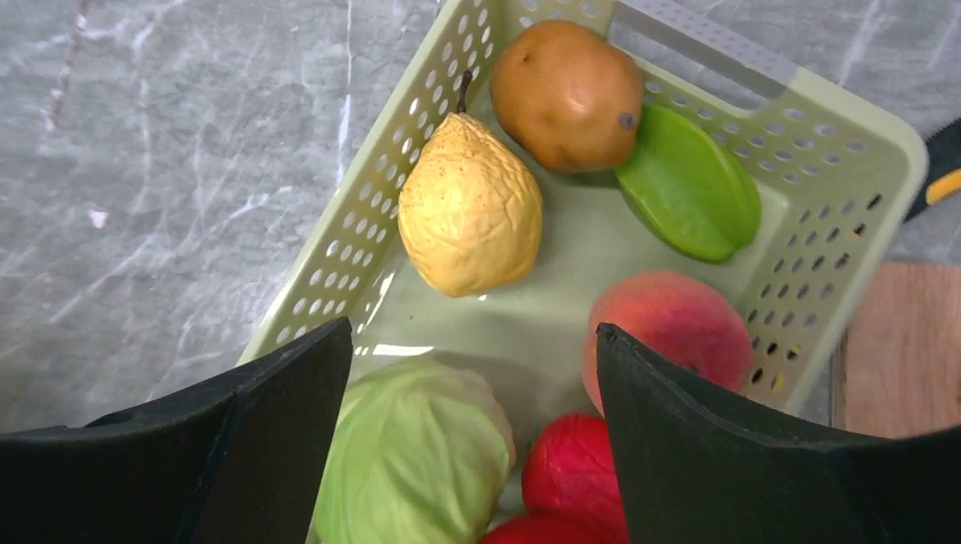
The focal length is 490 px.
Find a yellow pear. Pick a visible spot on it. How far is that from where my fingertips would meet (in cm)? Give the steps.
Where the fingertips would meet: pixel (470, 331), depth ≈ 14.9 cm
Yellow pear: pixel (469, 210), depth ≈ 21.3 cm
Forward = object depth - fingertip depth = 21.3 - 14.9 = 6.4 cm
Right of the fingertips ≈ -0.3 cm
Down from the fingertips ≈ -4.4 cm
Straight-line distance = √(forward² + right² + down²) = √(6.4² + (-0.3)² + (-4.4)²) = 7.8 cm
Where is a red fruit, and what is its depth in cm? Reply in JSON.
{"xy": [571, 470], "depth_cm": 21.8}
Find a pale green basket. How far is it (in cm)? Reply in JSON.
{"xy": [843, 147], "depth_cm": 21.7}
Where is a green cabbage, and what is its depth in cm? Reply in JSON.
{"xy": [414, 452], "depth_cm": 19.4}
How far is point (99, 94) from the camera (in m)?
0.305
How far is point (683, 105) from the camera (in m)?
0.249
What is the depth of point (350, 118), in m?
0.297
